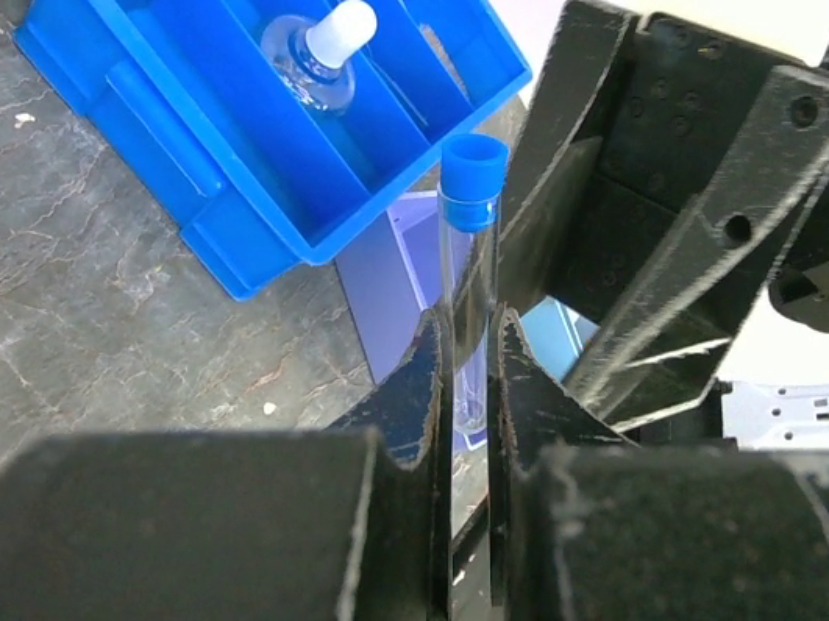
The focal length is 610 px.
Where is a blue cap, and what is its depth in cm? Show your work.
Position in the image: (475, 159)
Opposite edges: (469, 232), (476, 135)
Size in the image = √((476 − 469)² + (232 − 135)²) = 97 px
True size ≈ 1.9 cm
Distance = focal length × true size / size in the image = 610 × 1.9 / 97 = 11.9 cm
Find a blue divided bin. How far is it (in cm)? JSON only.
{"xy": [152, 8], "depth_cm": 38.3}
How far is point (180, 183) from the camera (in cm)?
33.1
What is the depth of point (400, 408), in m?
0.09
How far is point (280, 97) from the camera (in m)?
0.38
